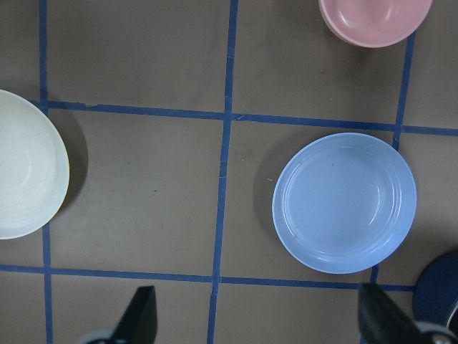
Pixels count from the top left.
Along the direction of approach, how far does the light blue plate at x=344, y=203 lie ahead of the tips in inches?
12
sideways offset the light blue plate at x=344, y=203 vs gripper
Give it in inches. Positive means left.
-6
